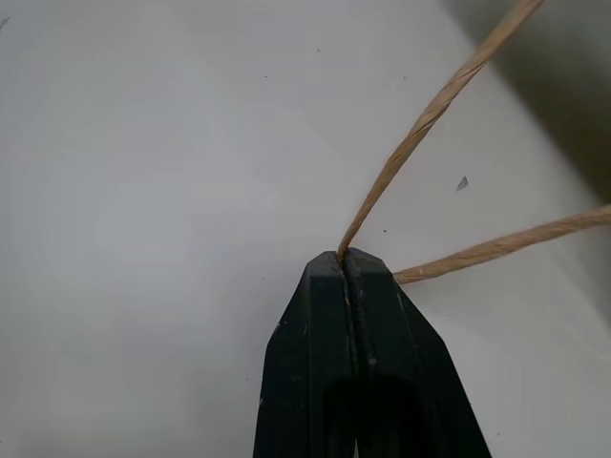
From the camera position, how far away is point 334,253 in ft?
0.300

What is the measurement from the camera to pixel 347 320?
6.7 centimetres

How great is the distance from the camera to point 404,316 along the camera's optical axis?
67 mm

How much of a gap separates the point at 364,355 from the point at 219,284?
4.9cm

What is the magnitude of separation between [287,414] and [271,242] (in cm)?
5.5

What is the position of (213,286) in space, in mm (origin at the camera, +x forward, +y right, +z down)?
(98, -23, 15)

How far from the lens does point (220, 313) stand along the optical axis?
9.5 cm

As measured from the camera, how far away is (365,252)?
0.292ft

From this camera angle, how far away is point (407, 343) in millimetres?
63

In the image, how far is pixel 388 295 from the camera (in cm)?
7.0

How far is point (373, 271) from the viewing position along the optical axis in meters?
0.076

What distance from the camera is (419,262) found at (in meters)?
0.094

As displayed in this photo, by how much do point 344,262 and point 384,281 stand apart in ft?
0.042

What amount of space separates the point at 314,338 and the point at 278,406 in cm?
1.3

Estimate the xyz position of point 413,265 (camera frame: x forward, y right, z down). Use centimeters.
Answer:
(9.5, 2.8, 0.9)

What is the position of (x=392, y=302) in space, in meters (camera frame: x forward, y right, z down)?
(0.069, 0.017, 0.013)
